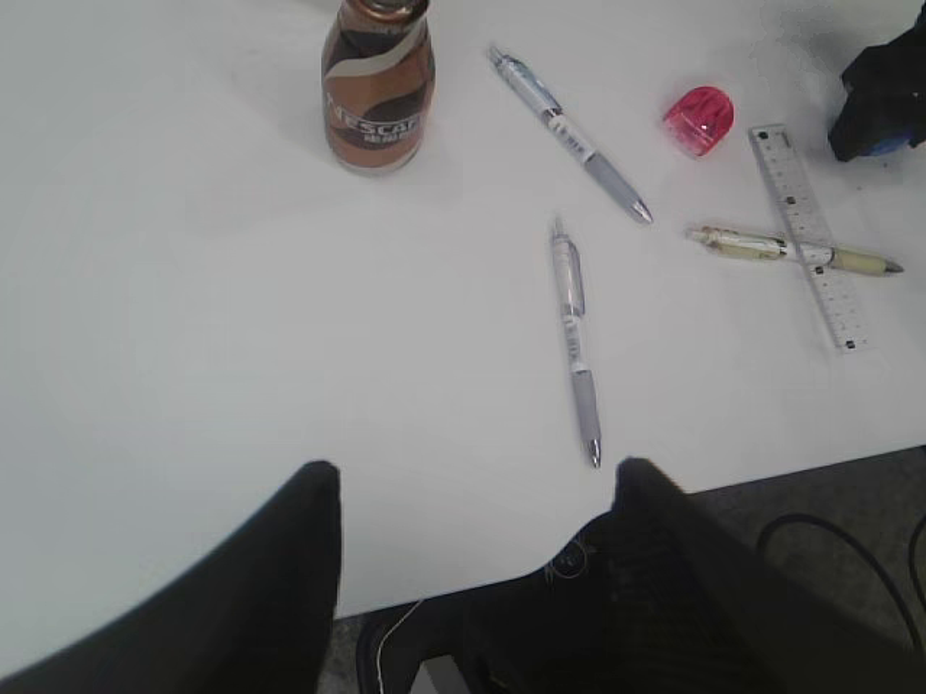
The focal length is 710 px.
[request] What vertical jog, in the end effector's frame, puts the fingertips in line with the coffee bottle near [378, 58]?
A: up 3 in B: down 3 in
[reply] A: up 3 in
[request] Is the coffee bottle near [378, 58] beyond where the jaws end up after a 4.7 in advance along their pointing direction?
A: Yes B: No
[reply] A: Yes
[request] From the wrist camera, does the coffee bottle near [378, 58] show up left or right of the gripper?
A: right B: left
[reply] B: left
